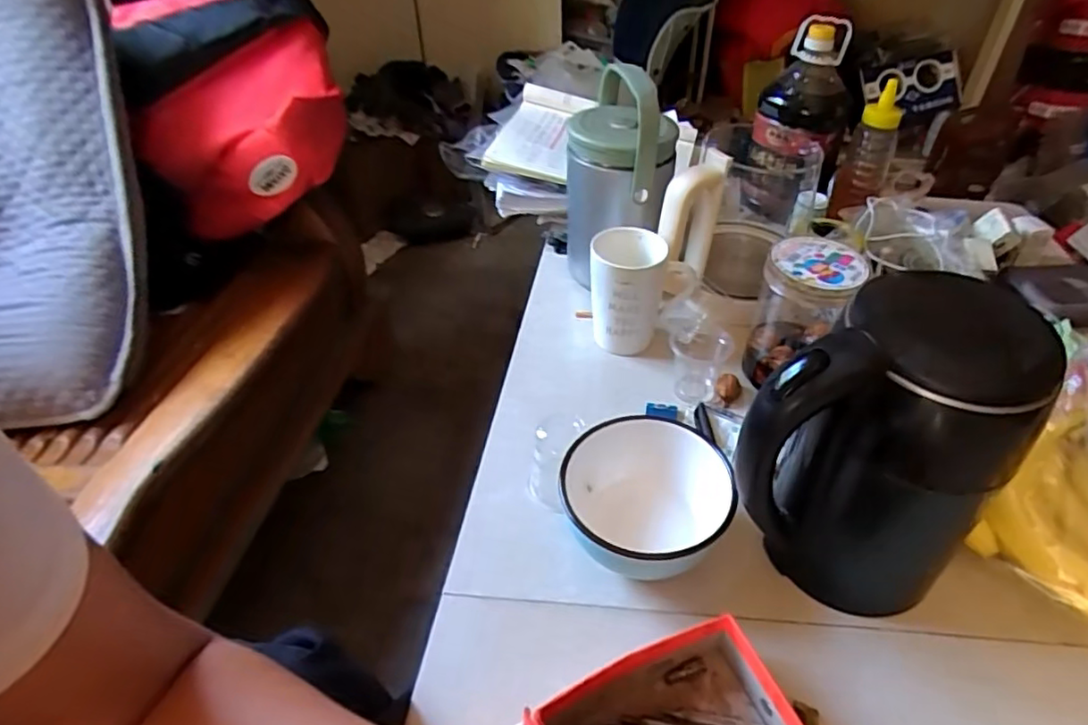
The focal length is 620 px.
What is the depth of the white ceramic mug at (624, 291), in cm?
70.1
